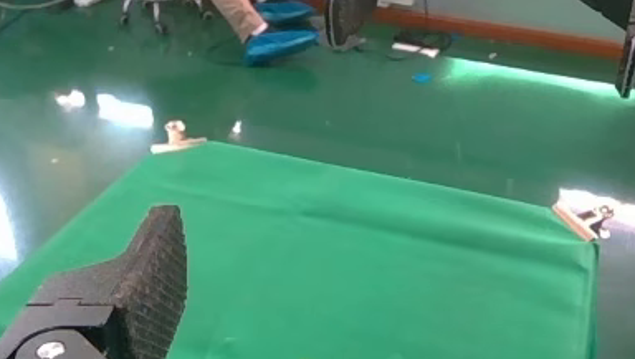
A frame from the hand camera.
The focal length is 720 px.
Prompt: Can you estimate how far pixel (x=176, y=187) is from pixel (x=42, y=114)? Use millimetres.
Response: The distance is about 2110mm.

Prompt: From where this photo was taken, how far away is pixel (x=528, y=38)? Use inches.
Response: Around 129.9in.

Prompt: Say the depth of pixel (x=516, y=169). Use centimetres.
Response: 239.9cm or so.

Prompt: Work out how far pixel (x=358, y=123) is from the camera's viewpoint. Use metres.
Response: About 2.697m from the camera.

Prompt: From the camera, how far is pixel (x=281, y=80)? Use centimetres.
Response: It's about 302.3cm away.

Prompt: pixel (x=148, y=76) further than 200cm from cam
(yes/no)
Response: Yes.

